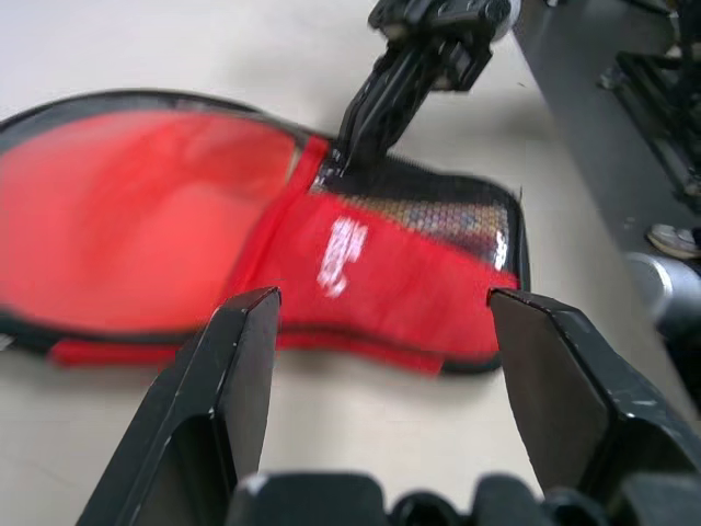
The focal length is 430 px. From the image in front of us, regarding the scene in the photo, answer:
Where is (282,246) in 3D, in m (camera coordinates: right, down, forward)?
(-0.030, -0.008, 0.190)

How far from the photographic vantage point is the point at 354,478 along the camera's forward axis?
0.056 meters

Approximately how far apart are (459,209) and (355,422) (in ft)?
0.390

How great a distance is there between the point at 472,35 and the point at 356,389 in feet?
0.576

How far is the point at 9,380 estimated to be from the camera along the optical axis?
0.162m

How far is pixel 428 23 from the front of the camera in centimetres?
20.6

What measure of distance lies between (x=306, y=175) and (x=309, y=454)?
0.445ft

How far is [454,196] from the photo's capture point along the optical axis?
9.03 inches

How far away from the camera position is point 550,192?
26.1 cm

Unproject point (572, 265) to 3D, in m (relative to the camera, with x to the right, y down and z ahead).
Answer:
(0.116, 0.000, 0.226)

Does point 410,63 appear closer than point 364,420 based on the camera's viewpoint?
No

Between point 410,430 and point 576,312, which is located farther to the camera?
point 410,430

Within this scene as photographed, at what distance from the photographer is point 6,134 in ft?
0.747

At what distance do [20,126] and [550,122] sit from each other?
0.336m

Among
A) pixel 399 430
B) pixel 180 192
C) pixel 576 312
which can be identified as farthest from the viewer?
pixel 180 192

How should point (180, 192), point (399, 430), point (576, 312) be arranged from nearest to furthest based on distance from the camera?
1. point (576, 312)
2. point (399, 430)
3. point (180, 192)

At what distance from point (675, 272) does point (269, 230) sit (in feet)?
1.248

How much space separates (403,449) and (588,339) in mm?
108

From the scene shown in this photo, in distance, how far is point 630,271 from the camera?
228 millimetres

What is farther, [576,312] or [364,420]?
[364,420]

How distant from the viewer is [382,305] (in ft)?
0.593

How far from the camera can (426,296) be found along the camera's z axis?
0.607 feet

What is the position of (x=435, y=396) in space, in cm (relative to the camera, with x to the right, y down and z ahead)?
(3.4, 5.3, 17.5)
